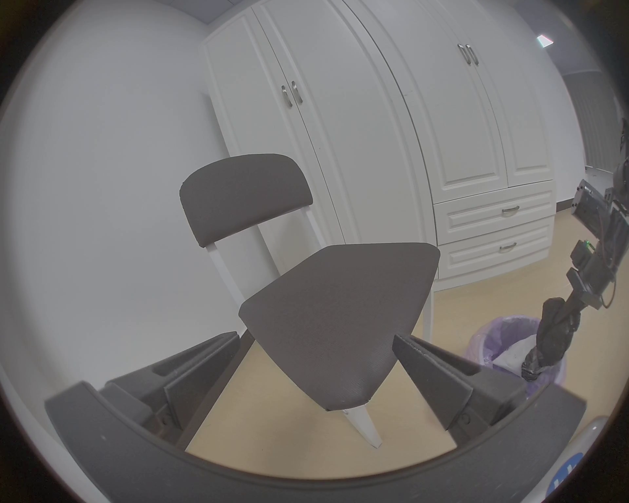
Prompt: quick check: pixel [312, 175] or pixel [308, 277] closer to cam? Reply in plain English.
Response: The closer one is pixel [308, 277].

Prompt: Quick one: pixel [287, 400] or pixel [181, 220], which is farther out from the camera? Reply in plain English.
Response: The farther one is pixel [181, 220].

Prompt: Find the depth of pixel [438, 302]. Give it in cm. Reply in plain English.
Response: That's 67.3 cm.

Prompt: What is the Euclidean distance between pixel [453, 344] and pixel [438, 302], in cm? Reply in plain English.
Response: Somewhere around 24.5 cm.

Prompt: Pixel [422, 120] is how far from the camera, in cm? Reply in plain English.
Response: The camera is 46.6 cm from pixel [422, 120].

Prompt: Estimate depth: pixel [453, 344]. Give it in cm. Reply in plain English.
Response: Its depth is about 46.5 cm.

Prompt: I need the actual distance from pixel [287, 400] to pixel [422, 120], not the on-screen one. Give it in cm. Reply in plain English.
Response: Best guess: 116.7 cm.

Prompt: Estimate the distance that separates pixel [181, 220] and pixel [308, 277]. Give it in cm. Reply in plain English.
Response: Approximately 67.5 cm.

